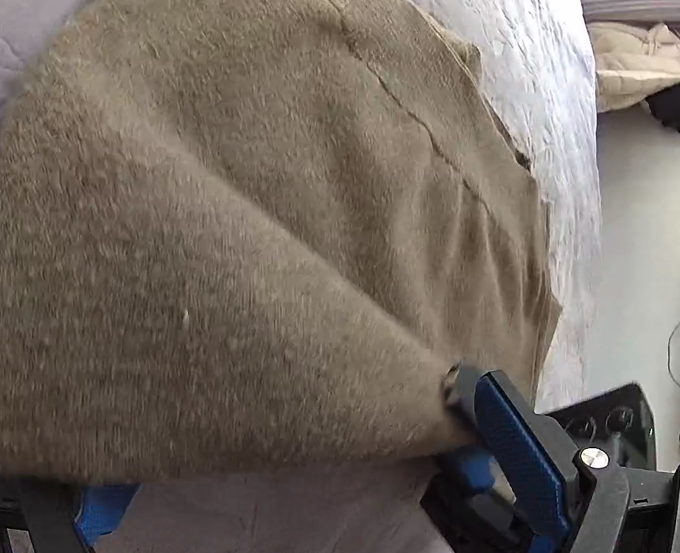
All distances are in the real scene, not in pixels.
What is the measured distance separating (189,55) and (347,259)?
0.313ft

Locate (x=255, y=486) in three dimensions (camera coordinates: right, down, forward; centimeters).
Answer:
(-3.5, 8.9, 15.0)

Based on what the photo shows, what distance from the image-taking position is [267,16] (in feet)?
0.41

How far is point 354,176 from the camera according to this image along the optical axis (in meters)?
0.16

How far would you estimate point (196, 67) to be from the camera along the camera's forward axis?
0.359 ft

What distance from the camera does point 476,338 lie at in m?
0.23

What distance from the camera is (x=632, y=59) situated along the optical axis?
1.29m

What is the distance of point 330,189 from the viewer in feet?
0.50

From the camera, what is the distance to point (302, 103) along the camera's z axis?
139 mm

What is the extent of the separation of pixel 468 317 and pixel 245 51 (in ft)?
0.60

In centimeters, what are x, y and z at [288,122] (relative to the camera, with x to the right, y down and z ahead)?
(-1.8, -5.5, 13.6)

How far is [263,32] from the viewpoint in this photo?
12.4 cm

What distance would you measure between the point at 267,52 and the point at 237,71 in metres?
0.01

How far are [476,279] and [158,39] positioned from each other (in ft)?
0.66

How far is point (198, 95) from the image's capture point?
0.365 feet

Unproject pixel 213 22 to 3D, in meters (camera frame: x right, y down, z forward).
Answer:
(-0.042, -0.086, 0.111)

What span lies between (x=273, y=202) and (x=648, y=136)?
6.696 feet
